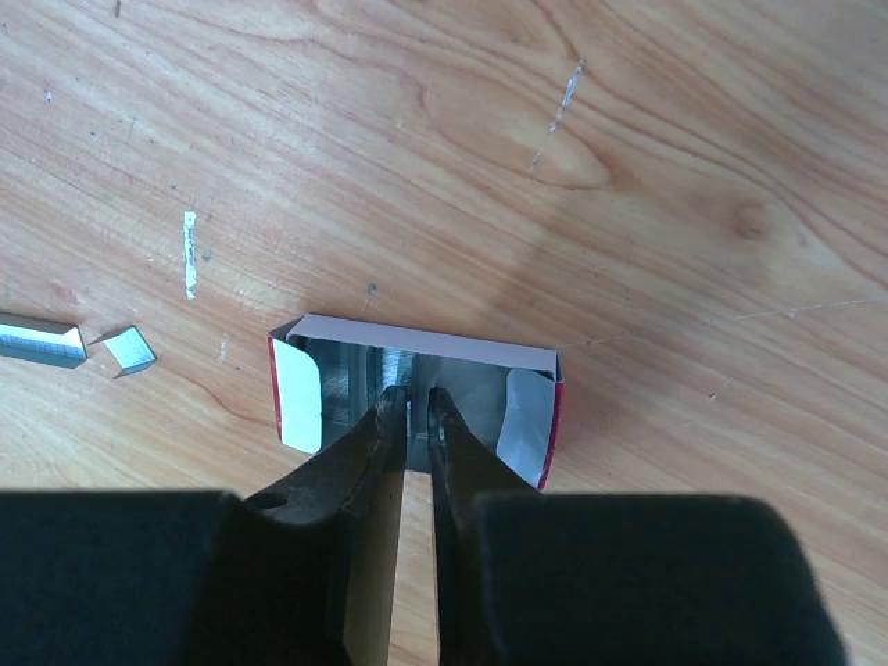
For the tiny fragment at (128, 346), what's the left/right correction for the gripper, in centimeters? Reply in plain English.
The arm's lateral step to align the jaws with the tiny fragment at (128, 346) is 8.9 centimeters left.
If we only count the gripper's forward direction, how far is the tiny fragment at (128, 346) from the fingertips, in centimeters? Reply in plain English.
The gripper's remaining advance to be level with the tiny fragment at (128, 346) is 2.0 centimeters.
